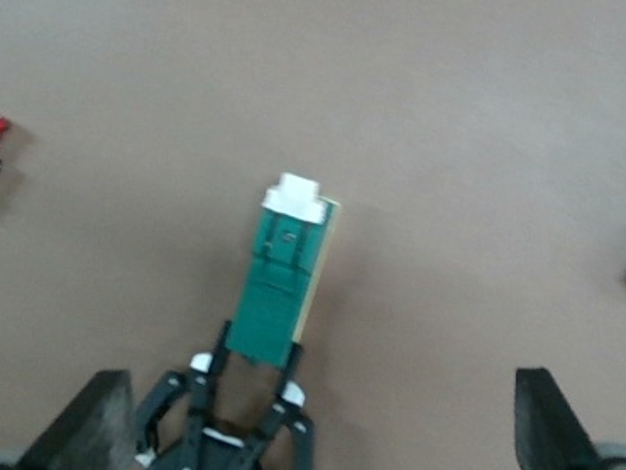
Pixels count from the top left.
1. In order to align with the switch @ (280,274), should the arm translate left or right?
left
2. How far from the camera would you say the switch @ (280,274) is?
roughly 0.452 m
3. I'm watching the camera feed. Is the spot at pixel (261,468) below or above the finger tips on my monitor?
below
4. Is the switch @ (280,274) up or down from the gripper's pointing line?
down
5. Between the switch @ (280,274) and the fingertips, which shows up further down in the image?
the fingertips
